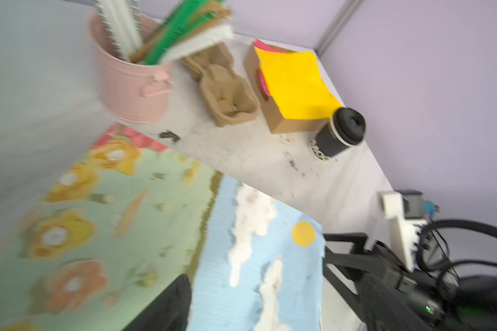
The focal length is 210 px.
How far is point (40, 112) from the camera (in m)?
0.28
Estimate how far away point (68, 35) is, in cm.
33.6
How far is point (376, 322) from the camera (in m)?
0.08
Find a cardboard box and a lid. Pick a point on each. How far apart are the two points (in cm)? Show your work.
Cardboard box: at (279, 124), depth ≈ 45.8 cm
Lid: at (349, 120), depth ≈ 44.5 cm
Difference across the image ≈ 15.0 cm
Depth difference = 45.8 - 44.5 = 1.3 cm
Straight-line distance = √(difference across the image² + depth difference²) = √(15.0² + 1.3²) = 15.1 cm
